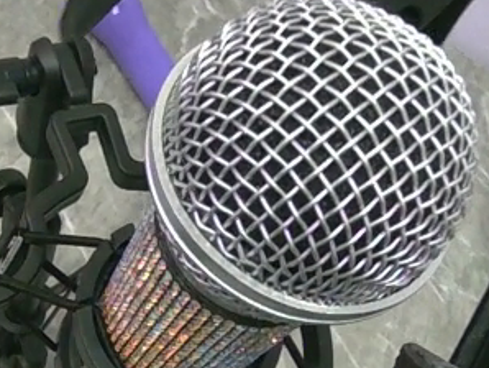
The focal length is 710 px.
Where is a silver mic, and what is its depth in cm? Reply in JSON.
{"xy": [310, 137], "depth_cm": 9.8}
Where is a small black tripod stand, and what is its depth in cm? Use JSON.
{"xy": [40, 82], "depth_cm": 19.5}
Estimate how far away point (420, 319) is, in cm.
51.3
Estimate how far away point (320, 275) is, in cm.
10.4
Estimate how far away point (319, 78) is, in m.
0.098
